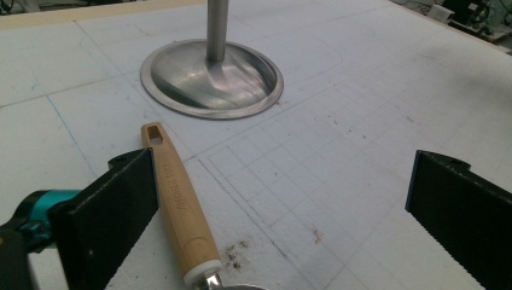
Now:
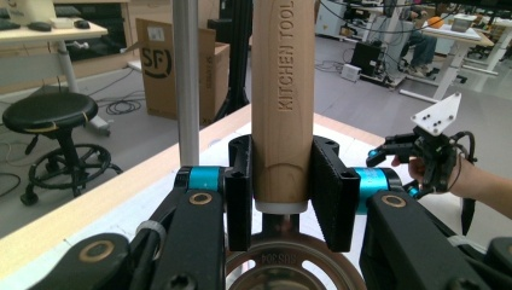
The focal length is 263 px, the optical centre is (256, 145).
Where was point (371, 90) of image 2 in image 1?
[458, 40]
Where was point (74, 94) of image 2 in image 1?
out of view
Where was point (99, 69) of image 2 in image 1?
out of view
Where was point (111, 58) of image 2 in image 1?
out of view
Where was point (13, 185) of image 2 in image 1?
hidden
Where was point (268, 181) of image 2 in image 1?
moved
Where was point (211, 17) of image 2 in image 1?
out of view
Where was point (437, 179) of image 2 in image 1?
out of view
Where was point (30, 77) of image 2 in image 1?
out of view
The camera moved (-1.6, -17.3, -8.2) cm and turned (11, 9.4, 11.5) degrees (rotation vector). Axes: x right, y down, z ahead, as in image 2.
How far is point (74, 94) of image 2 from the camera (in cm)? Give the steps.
Match in image 1: out of view, so can't triangulate
Depth by eye: about 115.5 cm
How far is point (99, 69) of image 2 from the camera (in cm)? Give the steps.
Match in image 1: out of view, so can't triangulate
Depth by eye: about 250.5 cm
